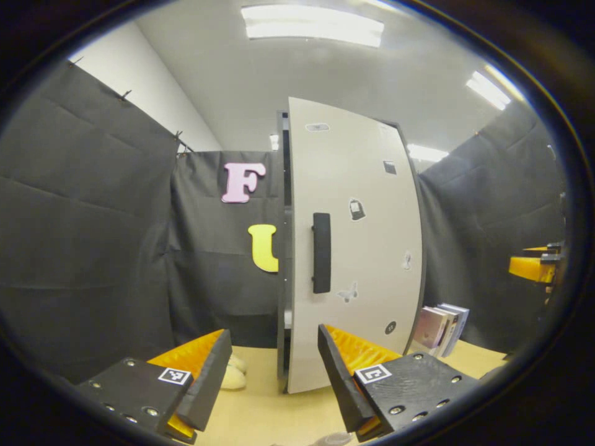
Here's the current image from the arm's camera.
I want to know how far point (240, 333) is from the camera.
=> 36.7 in
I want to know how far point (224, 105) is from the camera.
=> 79.5 in
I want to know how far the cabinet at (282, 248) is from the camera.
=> 16.1 in
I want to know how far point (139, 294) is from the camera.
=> 26.2 in
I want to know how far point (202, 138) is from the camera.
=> 85.9 in
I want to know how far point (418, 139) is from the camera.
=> 89.5 in
